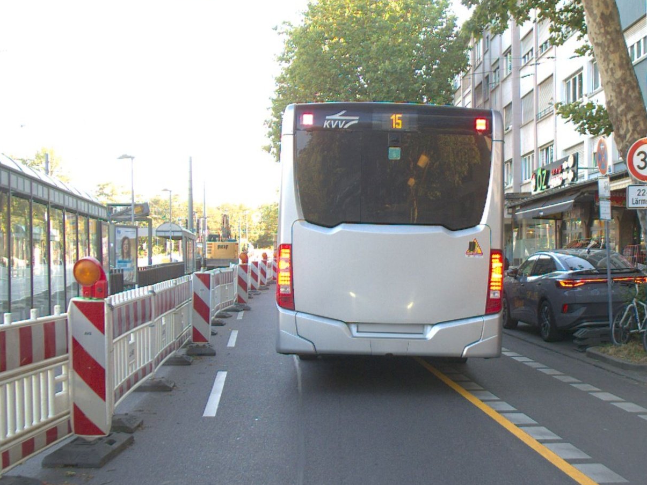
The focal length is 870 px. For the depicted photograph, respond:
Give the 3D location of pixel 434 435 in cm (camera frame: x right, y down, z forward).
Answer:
(97, 161, 749)

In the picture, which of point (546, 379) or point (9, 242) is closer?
point (546, 379)

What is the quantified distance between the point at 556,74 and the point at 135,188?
18.3 m

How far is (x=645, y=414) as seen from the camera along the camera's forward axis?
8458 millimetres

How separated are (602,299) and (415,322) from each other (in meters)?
4.12

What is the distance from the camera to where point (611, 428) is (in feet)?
25.2

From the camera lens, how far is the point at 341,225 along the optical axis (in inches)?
360

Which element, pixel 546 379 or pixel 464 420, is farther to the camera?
pixel 546 379

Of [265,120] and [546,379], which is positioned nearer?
[546,379]

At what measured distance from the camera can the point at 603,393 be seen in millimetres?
9733

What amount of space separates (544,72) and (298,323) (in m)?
32.8

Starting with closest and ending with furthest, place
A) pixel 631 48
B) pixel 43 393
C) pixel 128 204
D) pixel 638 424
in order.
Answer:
pixel 43 393 < pixel 638 424 < pixel 631 48 < pixel 128 204

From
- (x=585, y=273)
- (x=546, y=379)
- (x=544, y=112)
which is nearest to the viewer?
(x=546, y=379)

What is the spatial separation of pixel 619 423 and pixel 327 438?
2.80 meters

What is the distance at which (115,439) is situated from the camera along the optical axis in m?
6.92

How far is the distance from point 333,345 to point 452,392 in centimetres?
167

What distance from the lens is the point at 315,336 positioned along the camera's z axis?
9.20 metres

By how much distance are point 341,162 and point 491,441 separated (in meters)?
3.34

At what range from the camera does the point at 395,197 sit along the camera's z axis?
9191 mm

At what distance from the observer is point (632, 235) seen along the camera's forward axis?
2889 cm

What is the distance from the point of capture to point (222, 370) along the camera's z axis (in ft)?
37.4

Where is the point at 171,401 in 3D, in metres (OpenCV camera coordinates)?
(-1.59, 1.59, 9.22)

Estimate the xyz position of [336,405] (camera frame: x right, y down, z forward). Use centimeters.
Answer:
(14, 159, 886)
